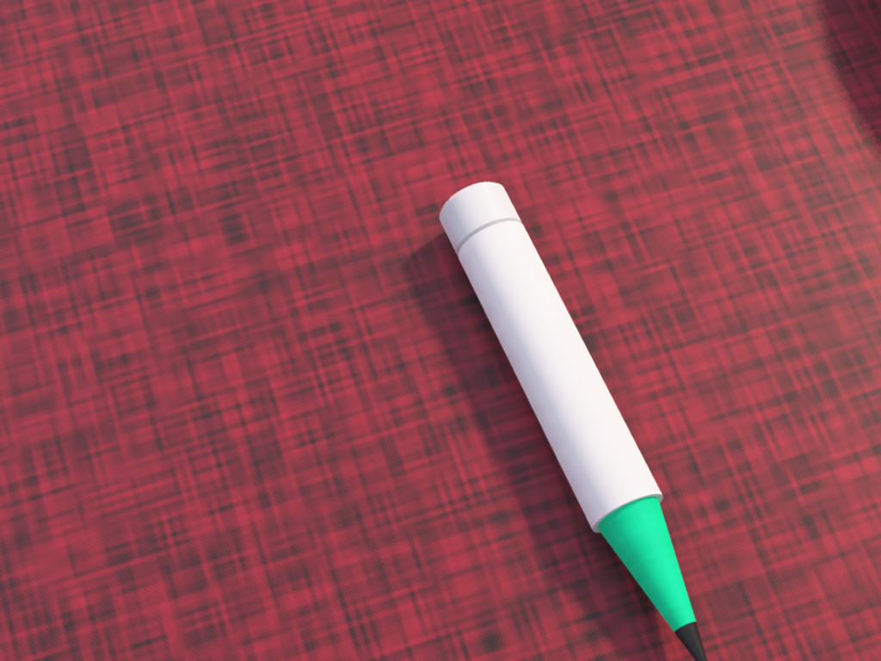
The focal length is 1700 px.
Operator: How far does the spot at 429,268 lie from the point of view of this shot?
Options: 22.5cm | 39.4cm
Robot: 39.4cm
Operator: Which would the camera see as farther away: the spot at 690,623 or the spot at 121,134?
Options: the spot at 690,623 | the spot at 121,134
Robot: the spot at 121,134
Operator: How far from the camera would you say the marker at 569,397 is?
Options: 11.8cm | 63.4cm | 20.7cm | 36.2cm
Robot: 36.2cm
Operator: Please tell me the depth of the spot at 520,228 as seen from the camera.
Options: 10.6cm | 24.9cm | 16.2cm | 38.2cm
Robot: 38.2cm
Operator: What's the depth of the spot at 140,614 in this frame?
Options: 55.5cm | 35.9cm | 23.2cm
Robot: 35.9cm
